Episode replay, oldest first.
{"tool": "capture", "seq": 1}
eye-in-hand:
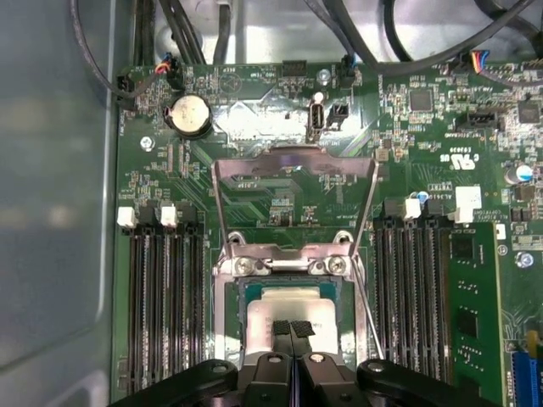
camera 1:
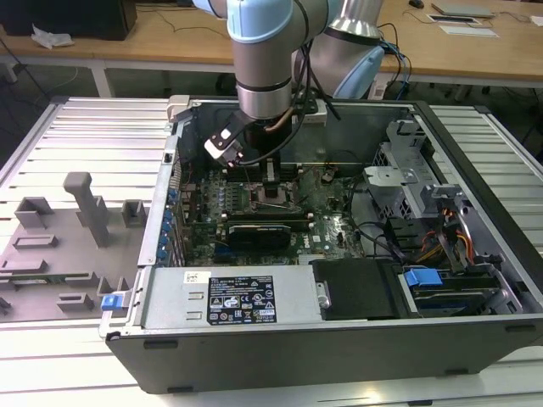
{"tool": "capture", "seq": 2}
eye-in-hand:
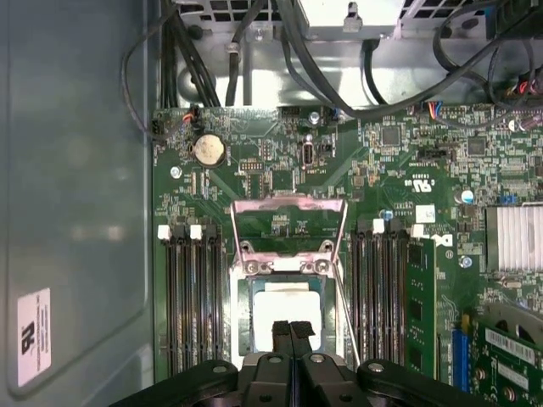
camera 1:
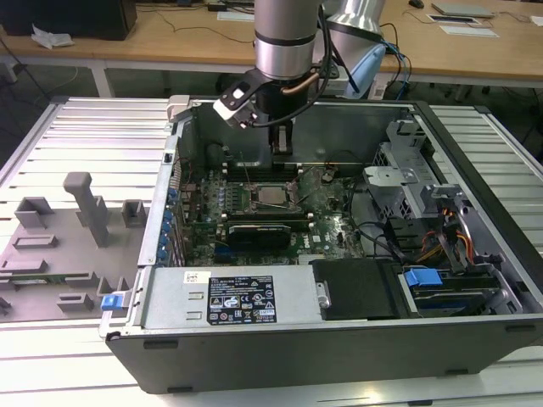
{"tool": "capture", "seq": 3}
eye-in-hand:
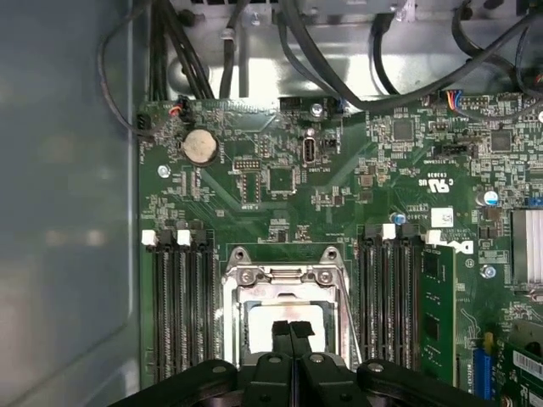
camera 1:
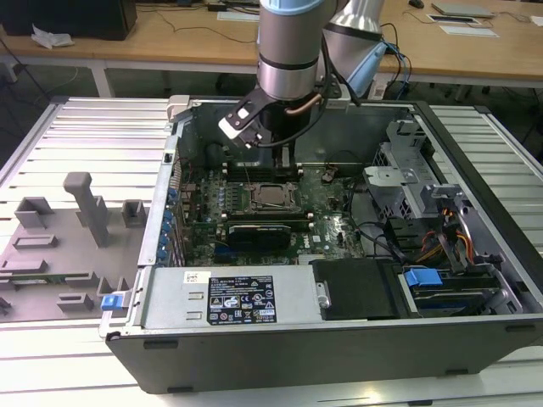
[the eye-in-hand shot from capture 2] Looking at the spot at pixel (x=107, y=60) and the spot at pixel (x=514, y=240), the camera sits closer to the spot at pixel (x=107, y=60).
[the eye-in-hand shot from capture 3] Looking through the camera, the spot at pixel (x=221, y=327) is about 20.5 cm away.
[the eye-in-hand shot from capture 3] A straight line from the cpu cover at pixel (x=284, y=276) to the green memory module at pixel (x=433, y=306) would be 8.3 cm long.
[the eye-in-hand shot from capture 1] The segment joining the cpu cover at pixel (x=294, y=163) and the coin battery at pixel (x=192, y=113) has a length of 8.1 cm.
